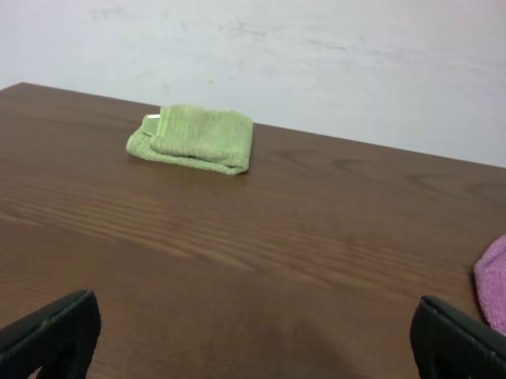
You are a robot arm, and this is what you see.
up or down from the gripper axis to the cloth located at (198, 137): down
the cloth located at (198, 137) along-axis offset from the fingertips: 39.4 cm
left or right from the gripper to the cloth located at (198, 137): left
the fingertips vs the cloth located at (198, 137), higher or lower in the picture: lower
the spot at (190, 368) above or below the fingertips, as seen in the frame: below
